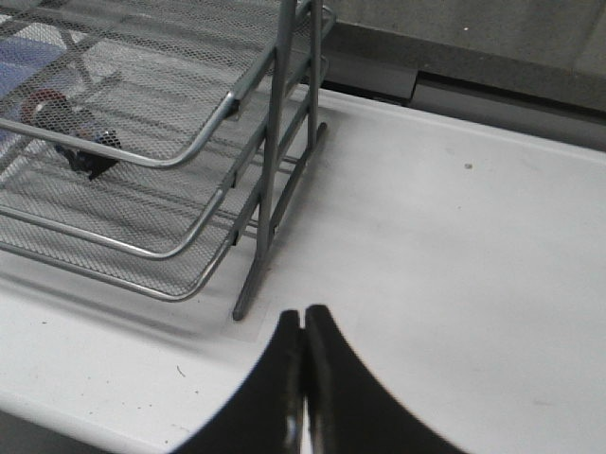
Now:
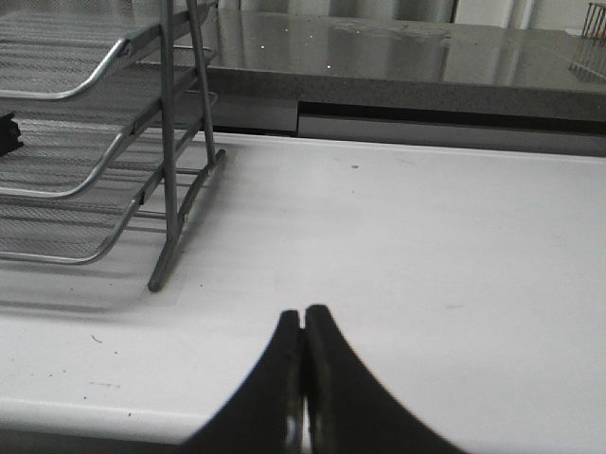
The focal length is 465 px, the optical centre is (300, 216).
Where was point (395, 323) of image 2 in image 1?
[473, 414]
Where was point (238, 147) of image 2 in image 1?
[341, 116]
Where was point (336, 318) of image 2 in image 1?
[412, 393]
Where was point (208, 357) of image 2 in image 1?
hidden
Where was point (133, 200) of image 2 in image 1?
[226, 242]
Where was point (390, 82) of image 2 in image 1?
[538, 67]
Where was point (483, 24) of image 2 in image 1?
out of view
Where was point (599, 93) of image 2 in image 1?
out of view
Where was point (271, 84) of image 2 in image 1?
[392, 48]
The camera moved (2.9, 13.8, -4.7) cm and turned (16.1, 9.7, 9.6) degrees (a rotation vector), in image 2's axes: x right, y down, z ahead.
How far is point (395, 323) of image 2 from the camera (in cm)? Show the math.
Match in image 1: (473, 414)
Lens distortion: small
Without the rotation = (473, 414) rotated by (-16.1, -9.7, -9.6) degrees = (454, 544)
Parallax in y = 544 - 323 = 221 px
Pixels from centre = 544 - 216 = 328 px
Depth = (focal length × move down - pixels from centre × move ahead) / parallax = (465 × 13.8 - 328 × (-4.7)) / 221 = (6417 - (-1541.6)) / 221 = 7958.6 / 221 = 36.0 cm
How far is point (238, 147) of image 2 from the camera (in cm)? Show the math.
Match in image 1: (341, 116)
Lens distortion: small
Without the rotation = (341, 116) rotated by (-16.1, -9.7, -9.6) degrees = (256, 249)
Parallax in y = 249 - 147 = 102 px
Pixels from centre = 249 - 216 = 33 px
Depth = (focal length × move down - pixels from centre × move ahead) / parallax = (465 × 13.8 - 33 × (-4.7)) / 102 = (6417 - (-155.1)) / 102 = 6572.1 / 102 = 64.4 cm
